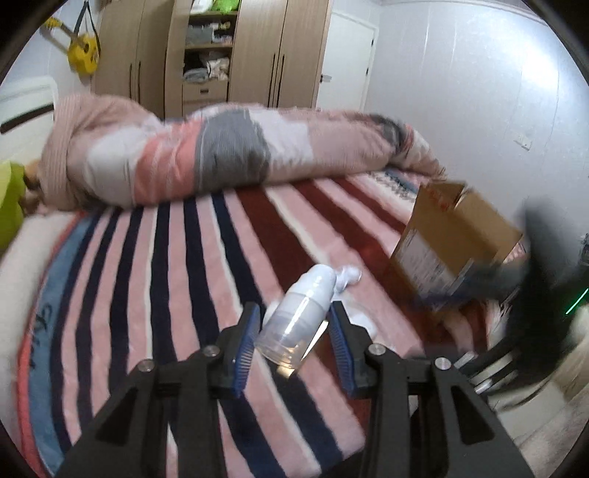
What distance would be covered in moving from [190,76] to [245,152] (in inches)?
66.30

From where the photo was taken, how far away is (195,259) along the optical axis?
0.363 m

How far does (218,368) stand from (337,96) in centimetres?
318.8

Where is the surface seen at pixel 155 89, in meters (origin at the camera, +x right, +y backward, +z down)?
(-1.173, -1.273, -1.357)

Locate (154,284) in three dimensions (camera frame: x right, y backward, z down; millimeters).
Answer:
(-225, -312, 55)

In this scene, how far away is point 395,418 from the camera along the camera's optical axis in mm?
46

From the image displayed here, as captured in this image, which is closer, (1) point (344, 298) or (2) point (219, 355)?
(2) point (219, 355)

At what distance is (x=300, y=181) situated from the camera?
0.646m

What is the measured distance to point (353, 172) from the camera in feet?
2.393

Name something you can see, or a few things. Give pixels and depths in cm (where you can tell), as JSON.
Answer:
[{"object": "cardboard box", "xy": [457, 239], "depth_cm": 24.8}, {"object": "clear cap", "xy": [298, 316]}, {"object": "long rolled duvet", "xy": [221, 158], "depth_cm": 49.3}, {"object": "bed", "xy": [147, 265], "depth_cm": 33.8}, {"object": "wooden wardrobe", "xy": [206, 48]}]

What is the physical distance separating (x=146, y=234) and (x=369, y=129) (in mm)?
801

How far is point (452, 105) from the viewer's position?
1429 millimetres

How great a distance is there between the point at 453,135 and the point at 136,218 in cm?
243.5

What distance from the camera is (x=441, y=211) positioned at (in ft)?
0.863

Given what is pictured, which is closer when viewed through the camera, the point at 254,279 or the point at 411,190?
the point at 254,279

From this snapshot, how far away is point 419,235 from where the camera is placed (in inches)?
12.60

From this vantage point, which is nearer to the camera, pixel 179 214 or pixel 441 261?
pixel 441 261

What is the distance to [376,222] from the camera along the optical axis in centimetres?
50.2
